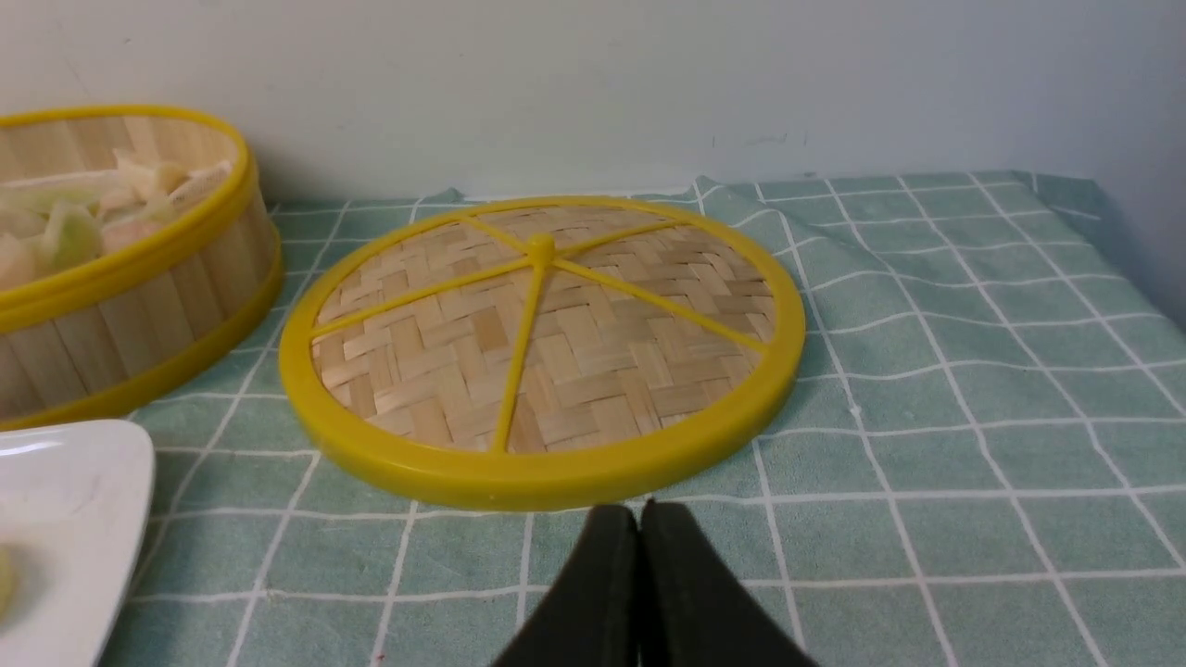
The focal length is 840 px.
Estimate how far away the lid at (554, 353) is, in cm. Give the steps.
Actual size ≈ 24.3 cm
Opposite edges: (282, 374), (805, 334)
Size in the image = √((805 − 282)² + (374 − 334)²) = 525 px
Distance = focal length × actual size ÷ size in the image = 840 × 24.3 ÷ 525 = 38.9 cm
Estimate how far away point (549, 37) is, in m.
0.517
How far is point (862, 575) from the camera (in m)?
0.300
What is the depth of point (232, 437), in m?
0.376
